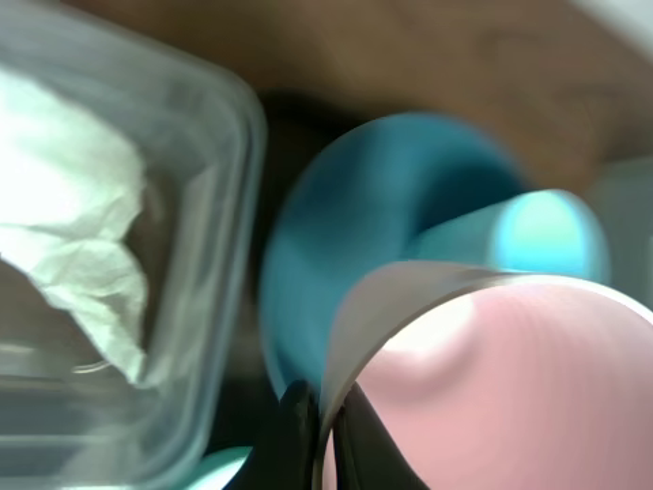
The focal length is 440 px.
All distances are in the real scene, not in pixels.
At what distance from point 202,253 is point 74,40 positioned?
0.380ft

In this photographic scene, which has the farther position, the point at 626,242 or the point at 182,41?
the point at 626,242

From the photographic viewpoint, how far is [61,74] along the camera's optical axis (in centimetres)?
19.2

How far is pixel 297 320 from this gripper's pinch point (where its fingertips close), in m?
0.15

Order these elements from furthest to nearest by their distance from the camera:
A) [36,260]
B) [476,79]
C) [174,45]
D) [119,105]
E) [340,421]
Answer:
[476,79], [174,45], [119,105], [36,260], [340,421]

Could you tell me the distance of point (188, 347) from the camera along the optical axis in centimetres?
22.2

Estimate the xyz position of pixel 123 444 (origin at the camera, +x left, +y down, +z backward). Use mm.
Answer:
(96, 94, -206)

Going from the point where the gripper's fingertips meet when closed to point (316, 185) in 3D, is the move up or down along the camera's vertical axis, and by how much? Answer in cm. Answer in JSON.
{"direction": "up", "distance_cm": 6.4}

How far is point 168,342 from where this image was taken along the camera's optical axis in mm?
217

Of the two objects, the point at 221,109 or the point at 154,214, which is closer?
the point at 154,214

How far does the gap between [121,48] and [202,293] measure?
0.421 ft

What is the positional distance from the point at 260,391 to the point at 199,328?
4.9 centimetres

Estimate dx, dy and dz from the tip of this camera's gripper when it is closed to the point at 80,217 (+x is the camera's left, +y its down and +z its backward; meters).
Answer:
(0.103, -0.046, -0.092)

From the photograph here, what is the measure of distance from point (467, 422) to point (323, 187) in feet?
0.45

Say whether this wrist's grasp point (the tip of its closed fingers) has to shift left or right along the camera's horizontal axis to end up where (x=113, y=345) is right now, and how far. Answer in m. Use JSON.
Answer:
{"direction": "left", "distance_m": 0.094}

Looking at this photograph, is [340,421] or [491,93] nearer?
[340,421]

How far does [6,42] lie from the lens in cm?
18.4

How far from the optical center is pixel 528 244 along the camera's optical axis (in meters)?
0.24

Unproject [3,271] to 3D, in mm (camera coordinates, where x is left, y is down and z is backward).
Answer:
(142, 12, -191)

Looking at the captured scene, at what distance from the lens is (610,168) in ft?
1.26

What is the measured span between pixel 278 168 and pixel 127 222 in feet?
0.30

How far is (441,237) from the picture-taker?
25.7cm

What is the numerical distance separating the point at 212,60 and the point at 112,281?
0.13m

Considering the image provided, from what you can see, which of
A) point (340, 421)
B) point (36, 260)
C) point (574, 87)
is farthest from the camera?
point (574, 87)

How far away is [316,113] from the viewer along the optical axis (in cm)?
26.8

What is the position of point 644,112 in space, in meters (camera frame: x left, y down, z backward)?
(-0.315, -0.132, -0.437)

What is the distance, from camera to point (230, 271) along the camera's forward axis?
0.772 ft
